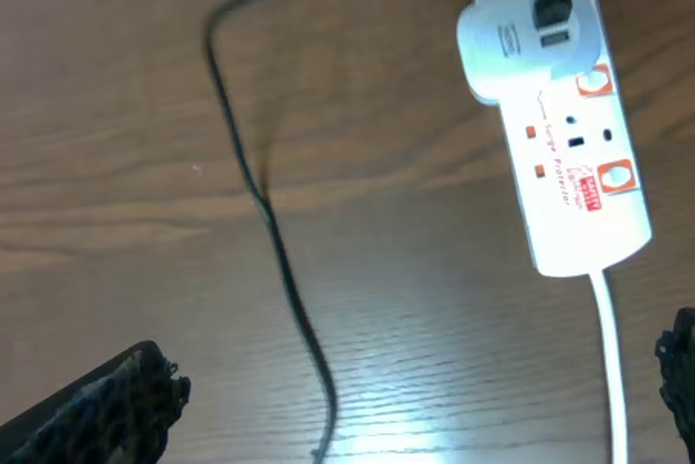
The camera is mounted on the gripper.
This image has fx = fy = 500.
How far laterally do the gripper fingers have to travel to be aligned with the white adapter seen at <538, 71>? 0.067 meters right.
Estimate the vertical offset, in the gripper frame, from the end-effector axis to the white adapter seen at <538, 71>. 0.021 meters up.
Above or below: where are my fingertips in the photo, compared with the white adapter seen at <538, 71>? Below.
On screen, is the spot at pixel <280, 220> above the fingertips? Yes.
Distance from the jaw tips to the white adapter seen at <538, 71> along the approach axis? Around 0.174 meters.
